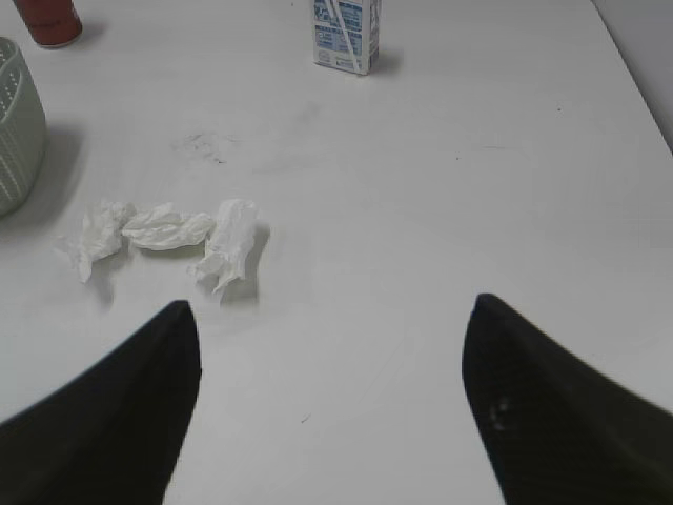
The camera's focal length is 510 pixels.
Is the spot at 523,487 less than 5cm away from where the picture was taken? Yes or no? No
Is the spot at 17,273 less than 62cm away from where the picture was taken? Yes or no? Yes
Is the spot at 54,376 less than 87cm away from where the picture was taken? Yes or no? Yes
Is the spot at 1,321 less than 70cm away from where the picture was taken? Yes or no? Yes
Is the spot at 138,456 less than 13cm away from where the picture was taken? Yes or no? Yes
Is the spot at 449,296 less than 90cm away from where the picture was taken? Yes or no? Yes
